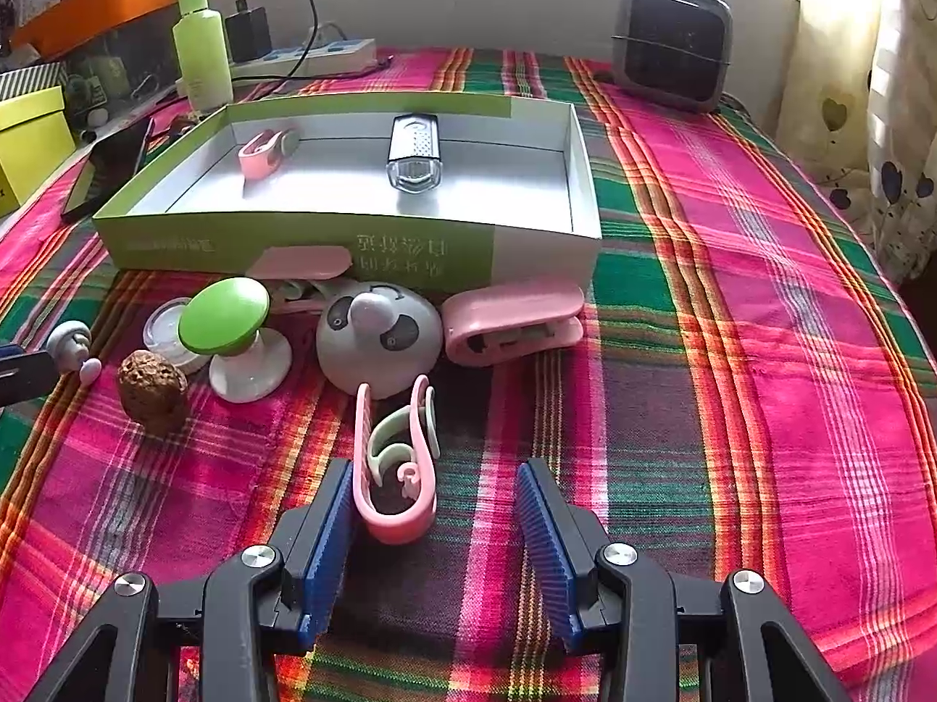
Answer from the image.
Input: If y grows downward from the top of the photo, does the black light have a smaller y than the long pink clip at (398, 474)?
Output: Yes.
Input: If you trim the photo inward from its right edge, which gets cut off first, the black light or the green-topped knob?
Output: The black light.
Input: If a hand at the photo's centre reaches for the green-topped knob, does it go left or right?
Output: Left.
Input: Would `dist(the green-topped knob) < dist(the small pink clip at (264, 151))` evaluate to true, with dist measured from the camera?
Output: Yes.
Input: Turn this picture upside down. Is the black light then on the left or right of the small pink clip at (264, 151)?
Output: Left.
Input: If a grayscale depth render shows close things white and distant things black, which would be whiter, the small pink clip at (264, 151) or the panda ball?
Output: The panda ball.
